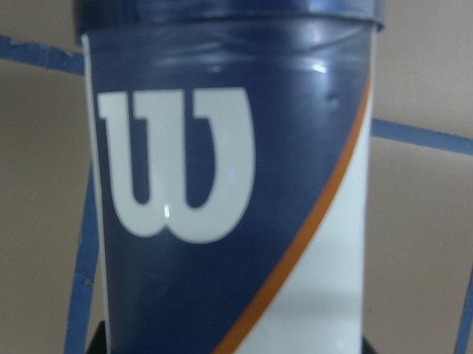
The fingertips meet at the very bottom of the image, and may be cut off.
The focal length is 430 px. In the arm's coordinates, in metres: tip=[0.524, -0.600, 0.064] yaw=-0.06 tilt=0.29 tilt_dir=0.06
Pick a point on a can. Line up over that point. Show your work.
Can: pixel (229, 64)
Going straight down, the gripper lands at: (179, 285)
Offset right in the picture ≈ -0.023 m, after correcting for the viewing angle (in raw pixels, the point is right of the landing spot)
Offset up in the picture ≈ 0.085 m
Picture right, in the arm's axes = (cos(yaw), sin(yaw)) = (cos(-0.06), sin(-0.06)) = (0.998, -0.060)
Picture up, in the arm's axes = (-sin(yaw), cos(yaw)) = (0.060, 0.998)
Move = offset right · picture right + offset up · picture up = -0.023 · (0.998, -0.060) + 0.085 · (0.060, 0.998) = (-0.018, 0.086) m
New position = tip + move = (0.524, -0.600) + (-0.018, 0.086) = (0.506, -0.514) m
Distance to move = √((-0.018)² + 0.086²) = 0.088 m
Lined up already (within 0.02 m)? 0.088 ≥ 0.02, so no
